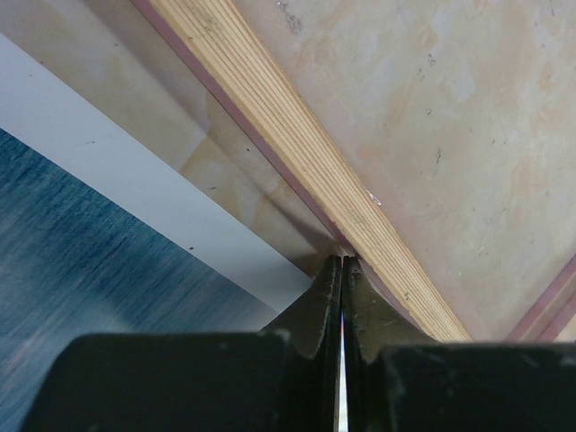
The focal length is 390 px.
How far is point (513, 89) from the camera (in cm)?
17.5
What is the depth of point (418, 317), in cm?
16.5
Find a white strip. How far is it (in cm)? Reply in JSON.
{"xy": [9, 89], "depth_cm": 8.7}
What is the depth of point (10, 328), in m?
0.102
